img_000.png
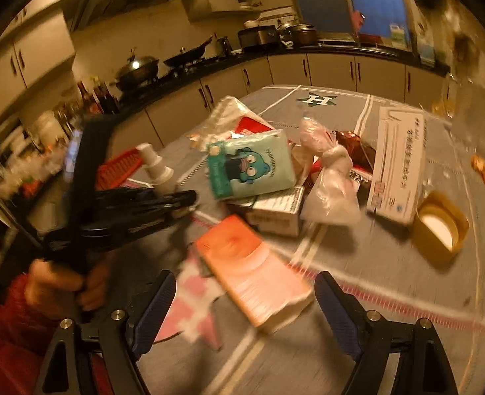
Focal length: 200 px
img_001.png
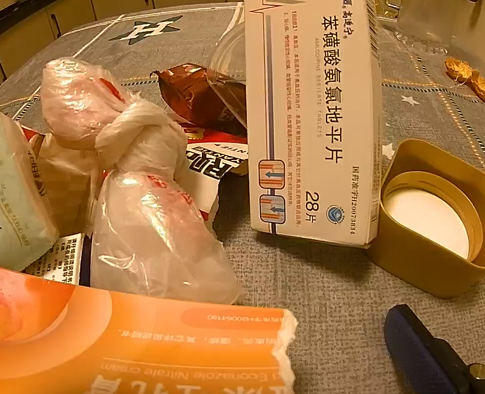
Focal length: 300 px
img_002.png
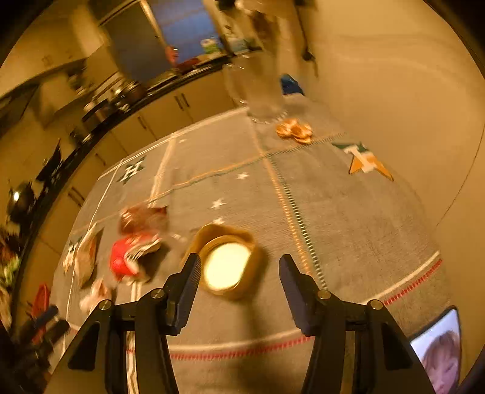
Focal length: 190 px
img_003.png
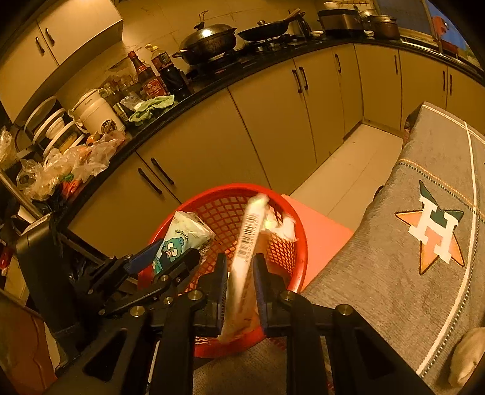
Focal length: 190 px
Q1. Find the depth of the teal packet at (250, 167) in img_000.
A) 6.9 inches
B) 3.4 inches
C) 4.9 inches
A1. A

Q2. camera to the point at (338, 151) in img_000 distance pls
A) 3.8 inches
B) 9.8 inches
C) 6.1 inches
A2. C

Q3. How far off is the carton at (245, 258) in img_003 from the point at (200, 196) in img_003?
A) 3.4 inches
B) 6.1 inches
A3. B

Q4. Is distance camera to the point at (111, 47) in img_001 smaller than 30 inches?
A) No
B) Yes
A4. B

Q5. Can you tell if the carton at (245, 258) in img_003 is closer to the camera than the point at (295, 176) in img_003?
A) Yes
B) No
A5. A

